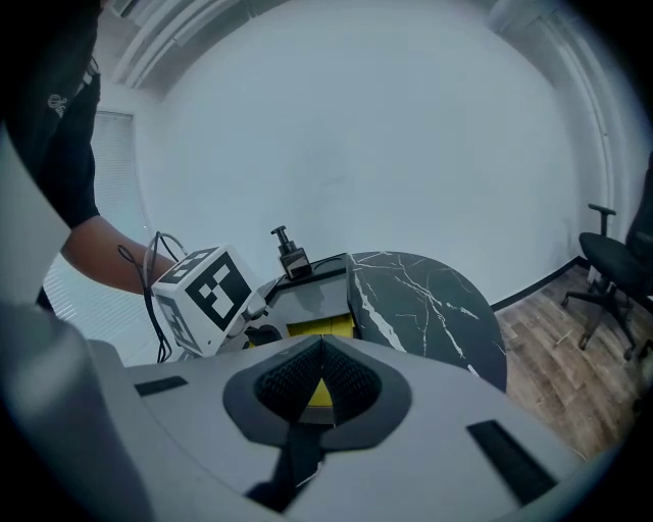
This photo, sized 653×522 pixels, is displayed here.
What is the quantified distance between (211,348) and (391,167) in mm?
791

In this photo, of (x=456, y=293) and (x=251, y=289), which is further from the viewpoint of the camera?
(x=456, y=293)

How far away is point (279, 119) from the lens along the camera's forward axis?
0.60 metres

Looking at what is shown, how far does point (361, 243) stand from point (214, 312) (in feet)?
2.26

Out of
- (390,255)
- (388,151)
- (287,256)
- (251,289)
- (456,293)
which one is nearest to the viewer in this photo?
(251,289)

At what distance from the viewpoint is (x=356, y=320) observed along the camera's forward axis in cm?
22.2

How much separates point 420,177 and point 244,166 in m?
0.89

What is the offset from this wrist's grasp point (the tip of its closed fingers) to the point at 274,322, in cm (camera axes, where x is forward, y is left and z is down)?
(9.5, 6.4, 3.6)

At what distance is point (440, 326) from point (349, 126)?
794 millimetres

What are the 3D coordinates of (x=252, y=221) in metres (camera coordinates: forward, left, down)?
(0.801, 0.406, -0.208)

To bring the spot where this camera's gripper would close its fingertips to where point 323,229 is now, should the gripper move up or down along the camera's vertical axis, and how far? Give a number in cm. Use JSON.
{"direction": "up", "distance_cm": 19.6}

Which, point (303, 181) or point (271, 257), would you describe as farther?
point (271, 257)

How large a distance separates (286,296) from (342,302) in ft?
0.51

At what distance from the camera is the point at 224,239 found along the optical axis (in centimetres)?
86.3

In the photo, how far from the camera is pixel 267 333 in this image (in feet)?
0.63

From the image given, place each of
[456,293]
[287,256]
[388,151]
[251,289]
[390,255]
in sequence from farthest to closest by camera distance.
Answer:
[388,151] → [390,255] → [287,256] → [456,293] → [251,289]

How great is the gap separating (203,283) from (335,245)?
674 mm

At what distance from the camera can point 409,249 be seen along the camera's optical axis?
2.298ft

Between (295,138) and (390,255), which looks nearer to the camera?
(390,255)

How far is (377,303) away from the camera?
12.19 inches

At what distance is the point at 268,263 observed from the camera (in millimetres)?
854

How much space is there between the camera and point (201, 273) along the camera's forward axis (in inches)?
4.02

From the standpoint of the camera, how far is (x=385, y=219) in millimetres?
680

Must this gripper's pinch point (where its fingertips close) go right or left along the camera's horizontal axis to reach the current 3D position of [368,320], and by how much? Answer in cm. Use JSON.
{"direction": "right", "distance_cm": 8.8}

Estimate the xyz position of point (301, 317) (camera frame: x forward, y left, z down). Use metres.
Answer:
(0.251, 0.041, 0.099)

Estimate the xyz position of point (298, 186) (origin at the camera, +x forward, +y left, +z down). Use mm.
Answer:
(698, 131, -353)

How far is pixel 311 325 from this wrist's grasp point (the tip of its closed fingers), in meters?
0.20
